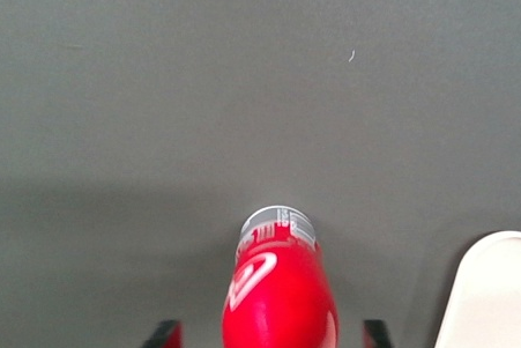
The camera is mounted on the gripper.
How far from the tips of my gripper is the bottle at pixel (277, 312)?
17mm.
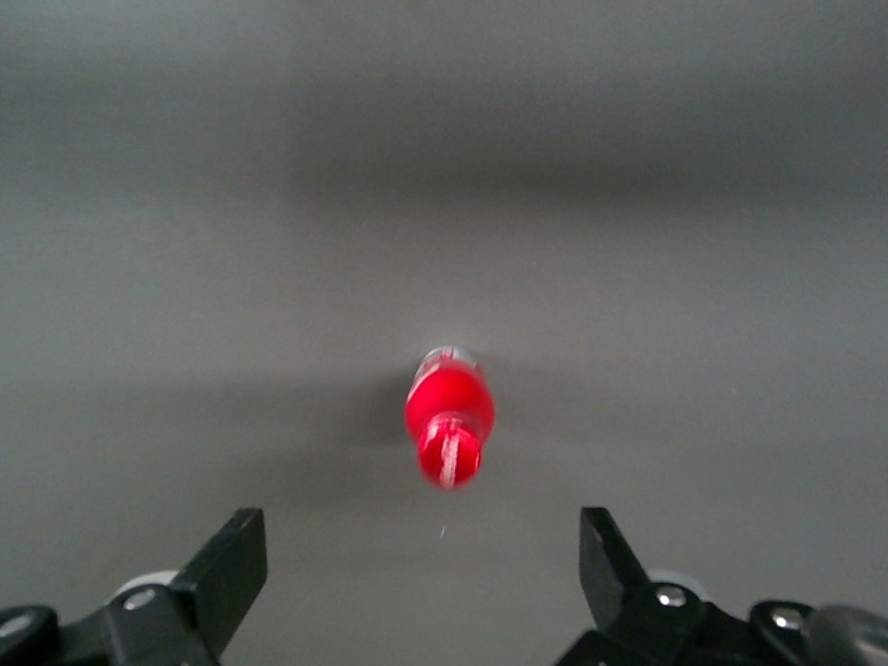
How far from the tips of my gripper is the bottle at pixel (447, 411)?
112mm.
